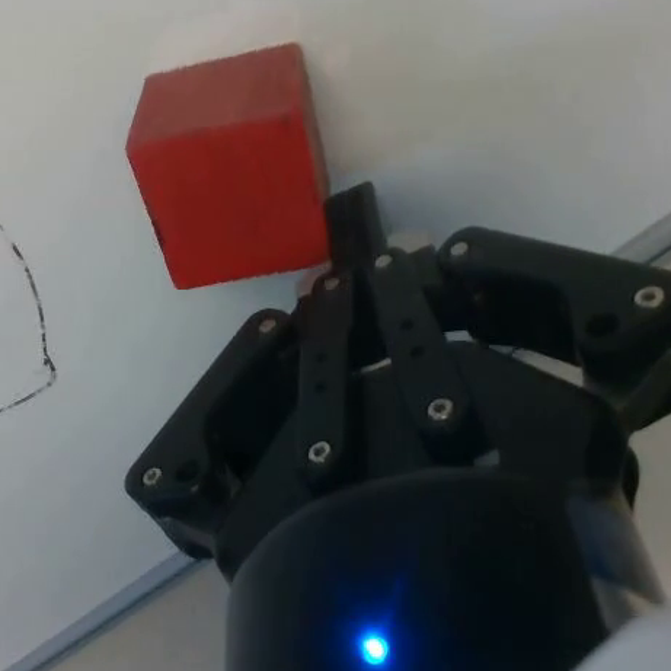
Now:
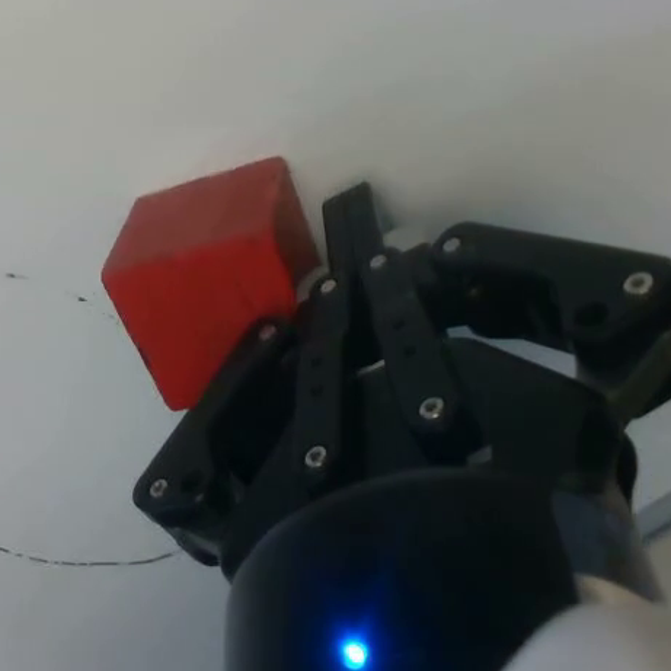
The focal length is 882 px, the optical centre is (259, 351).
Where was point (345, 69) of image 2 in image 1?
out of view
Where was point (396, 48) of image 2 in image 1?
out of view
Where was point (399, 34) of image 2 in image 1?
out of view
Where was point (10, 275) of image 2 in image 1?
out of view
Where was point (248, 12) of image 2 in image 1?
out of view
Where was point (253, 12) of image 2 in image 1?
out of view
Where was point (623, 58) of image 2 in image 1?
out of view
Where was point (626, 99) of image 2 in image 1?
out of view
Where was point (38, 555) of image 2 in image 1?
out of view
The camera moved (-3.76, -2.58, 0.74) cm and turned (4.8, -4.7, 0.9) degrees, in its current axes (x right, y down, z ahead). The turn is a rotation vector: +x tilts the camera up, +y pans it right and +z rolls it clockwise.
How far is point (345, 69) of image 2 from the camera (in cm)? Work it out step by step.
Same point in image 1: out of view, so can't triangulate
Depth by eye ~ 24.5 cm
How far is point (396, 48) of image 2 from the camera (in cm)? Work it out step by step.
Same point in image 1: out of view, so can't triangulate
Depth by eye ~ 24.0 cm
